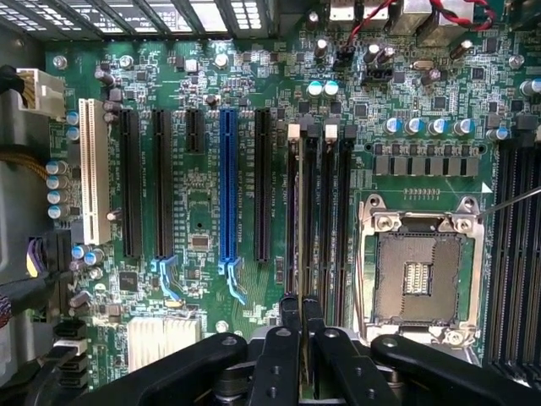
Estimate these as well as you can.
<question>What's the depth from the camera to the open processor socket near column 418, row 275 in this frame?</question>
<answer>20.3 cm</answer>
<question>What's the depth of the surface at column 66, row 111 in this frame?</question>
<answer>20.6 cm</answer>
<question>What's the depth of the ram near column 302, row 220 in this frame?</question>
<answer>20.2 cm</answer>
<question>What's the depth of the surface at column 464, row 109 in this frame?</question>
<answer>19.4 cm</answer>
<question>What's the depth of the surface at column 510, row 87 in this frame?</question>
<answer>19.2 cm</answer>
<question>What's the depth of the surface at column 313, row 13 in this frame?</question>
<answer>18.3 cm</answer>
